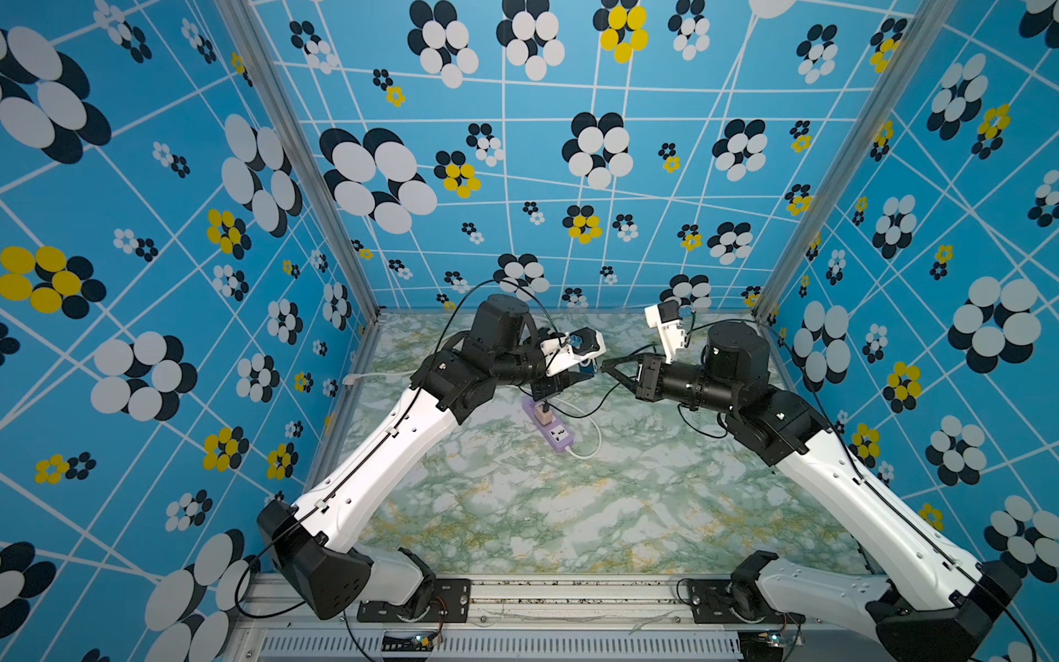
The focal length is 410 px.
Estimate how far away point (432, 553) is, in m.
0.806
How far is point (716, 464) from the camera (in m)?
0.920
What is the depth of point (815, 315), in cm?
102.7
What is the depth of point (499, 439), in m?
0.965
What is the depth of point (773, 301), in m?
1.191
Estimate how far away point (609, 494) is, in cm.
88.3
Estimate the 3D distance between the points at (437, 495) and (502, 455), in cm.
16.5
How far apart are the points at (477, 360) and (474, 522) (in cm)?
47.9
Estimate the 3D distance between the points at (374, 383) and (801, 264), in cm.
117.9
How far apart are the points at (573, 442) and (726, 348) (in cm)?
53.8
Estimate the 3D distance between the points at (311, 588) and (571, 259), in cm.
93.7
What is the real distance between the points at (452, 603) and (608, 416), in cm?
51.6
